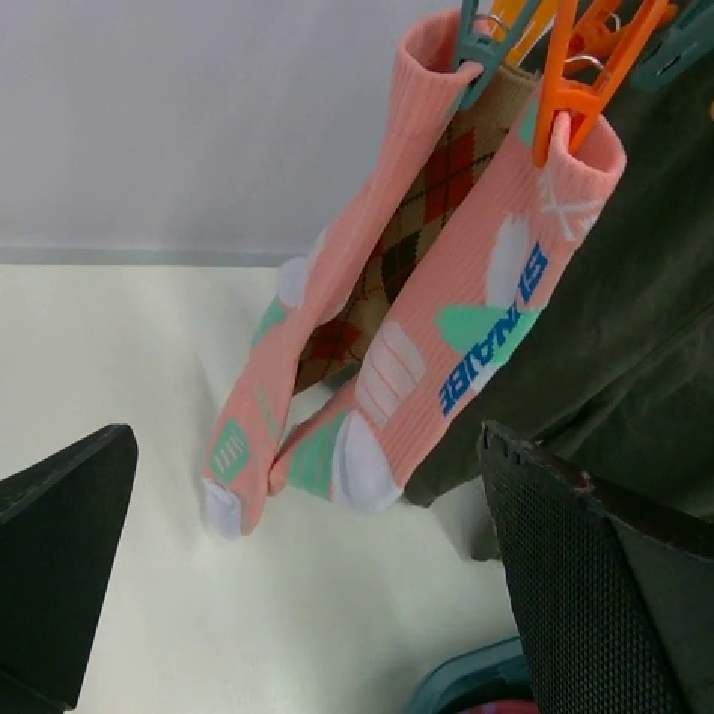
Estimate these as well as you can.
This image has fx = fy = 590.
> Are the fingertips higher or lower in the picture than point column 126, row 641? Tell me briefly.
In the picture, the fingertips appear higher than point column 126, row 641.
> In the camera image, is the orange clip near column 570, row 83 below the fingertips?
No.
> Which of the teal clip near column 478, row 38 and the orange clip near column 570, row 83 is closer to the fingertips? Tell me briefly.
The orange clip is the closer one.
